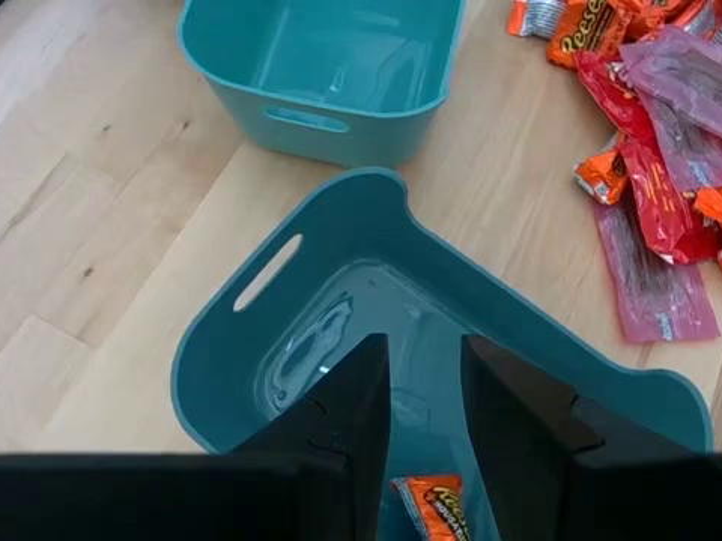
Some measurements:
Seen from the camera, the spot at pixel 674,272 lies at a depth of 29 centimetres.
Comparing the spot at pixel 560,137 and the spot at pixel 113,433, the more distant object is the spot at pixel 560,137.
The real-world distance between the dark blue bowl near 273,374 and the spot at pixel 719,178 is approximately 30 centimetres.
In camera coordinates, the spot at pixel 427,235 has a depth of 25 centimetres.
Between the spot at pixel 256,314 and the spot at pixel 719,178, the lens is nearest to the spot at pixel 256,314.
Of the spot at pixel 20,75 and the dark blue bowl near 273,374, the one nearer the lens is the dark blue bowl near 273,374.
